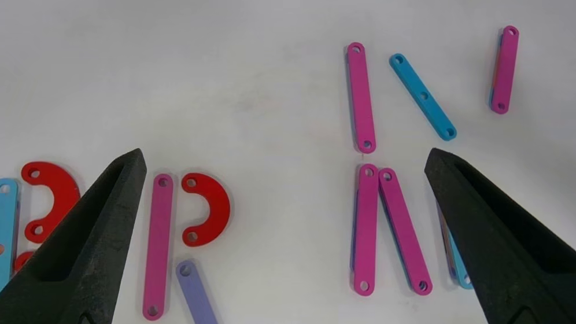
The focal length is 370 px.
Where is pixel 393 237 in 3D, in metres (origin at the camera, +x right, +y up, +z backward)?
(0.106, -0.077, -0.384)

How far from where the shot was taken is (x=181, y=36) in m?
0.40

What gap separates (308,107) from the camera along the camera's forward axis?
409 mm

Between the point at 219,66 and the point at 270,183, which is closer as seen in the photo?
the point at 270,183

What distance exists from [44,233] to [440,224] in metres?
0.38

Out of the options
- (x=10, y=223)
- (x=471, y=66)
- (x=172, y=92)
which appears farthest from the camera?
(x=471, y=66)

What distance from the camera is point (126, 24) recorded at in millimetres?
389

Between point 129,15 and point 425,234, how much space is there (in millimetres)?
389

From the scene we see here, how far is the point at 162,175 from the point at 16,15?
8.98 inches

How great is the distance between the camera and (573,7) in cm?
56.4

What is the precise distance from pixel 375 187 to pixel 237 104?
165mm

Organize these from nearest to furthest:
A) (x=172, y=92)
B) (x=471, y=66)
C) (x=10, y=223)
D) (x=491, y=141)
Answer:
(x=10, y=223) < (x=172, y=92) < (x=491, y=141) < (x=471, y=66)

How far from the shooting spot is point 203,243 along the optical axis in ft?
1.09

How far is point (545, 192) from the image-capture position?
447 mm

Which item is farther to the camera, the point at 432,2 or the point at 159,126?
the point at 432,2

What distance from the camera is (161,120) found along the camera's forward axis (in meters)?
0.36

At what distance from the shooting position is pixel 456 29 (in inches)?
19.58

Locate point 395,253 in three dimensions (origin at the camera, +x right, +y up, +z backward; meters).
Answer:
(0.107, -0.092, -0.379)

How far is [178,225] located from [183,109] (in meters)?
0.12

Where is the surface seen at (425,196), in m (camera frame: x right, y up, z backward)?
(0.146, -0.037, -0.409)

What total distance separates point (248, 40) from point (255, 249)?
0.751ft

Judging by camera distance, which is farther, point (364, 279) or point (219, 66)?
point (219, 66)

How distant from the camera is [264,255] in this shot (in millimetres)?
347
